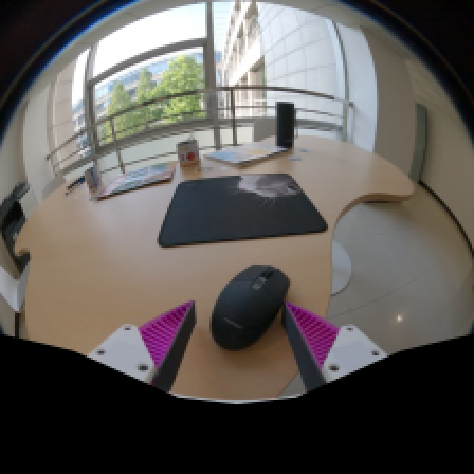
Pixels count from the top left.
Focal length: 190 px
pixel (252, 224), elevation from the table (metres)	0.000
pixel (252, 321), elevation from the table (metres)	0.038
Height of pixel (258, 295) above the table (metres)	0.045
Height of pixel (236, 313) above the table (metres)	0.043
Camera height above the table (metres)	0.197
